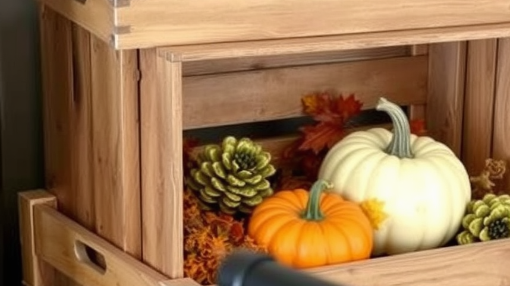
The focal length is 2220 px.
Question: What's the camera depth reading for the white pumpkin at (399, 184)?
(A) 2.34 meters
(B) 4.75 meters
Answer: A

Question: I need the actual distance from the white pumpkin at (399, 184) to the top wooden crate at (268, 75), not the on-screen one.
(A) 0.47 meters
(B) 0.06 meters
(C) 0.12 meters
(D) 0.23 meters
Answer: D

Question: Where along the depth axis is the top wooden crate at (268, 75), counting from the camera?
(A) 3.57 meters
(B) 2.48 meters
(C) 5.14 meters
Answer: B

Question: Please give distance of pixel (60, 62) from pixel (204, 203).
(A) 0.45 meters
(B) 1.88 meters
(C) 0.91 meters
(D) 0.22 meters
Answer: D

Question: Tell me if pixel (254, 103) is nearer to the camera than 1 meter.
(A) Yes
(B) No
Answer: B

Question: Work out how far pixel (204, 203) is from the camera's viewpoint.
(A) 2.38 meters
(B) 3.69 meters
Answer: A

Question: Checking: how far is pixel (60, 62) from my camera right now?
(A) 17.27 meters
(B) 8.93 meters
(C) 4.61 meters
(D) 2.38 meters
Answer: D

